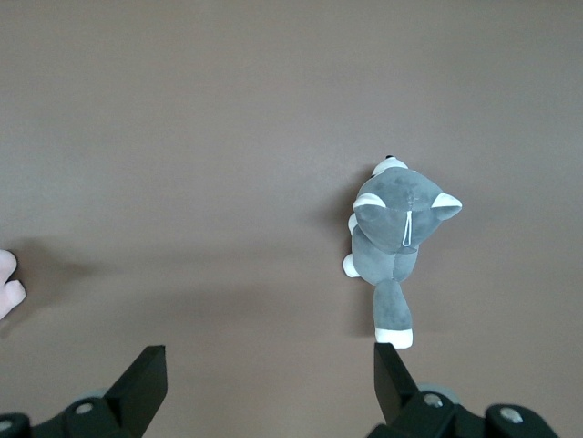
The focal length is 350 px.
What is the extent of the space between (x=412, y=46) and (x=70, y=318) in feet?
2.429

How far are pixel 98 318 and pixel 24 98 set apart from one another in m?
0.386

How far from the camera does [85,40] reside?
575mm

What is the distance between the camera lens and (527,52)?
0.593 m

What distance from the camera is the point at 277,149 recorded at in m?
0.591

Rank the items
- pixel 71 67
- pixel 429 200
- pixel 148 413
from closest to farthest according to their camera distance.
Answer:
pixel 148 413 → pixel 429 200 → pixel 71 67

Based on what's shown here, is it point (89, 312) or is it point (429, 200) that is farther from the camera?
point (89, 312)

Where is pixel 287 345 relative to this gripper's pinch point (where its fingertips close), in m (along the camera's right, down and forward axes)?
(0.000, 0.157, 0.447)

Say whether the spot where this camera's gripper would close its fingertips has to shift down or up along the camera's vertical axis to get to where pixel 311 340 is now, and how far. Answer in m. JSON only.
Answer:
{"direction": "down", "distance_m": 0.149}

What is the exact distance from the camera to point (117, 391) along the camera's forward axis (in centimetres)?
11.4

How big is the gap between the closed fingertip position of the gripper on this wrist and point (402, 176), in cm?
35.5

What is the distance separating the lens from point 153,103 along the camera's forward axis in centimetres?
58.2

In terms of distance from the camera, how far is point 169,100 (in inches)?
22.92

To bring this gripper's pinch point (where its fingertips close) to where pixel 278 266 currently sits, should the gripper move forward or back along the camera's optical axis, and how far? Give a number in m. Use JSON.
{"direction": "forward", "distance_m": 0.439}

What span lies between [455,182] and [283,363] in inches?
16.96

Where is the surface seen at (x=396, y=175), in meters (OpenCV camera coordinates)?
(0.136, -0.059, 0.465)

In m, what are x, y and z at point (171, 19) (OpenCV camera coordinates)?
(-0.201, -0.331, 0.576)

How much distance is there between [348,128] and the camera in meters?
0.592

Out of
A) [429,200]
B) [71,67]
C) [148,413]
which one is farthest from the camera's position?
[71,67]

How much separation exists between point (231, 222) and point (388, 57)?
381 millimetres

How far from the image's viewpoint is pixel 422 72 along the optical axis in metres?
0.590

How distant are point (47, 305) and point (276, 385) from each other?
1.362 feet

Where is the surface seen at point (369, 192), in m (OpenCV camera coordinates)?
(0.099, -0.037, 0.460)

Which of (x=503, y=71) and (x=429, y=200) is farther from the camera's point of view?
(x=503, y=71)

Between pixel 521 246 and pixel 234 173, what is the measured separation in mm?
513

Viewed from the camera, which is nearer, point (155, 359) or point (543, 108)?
point (155, 359)

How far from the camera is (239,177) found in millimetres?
592
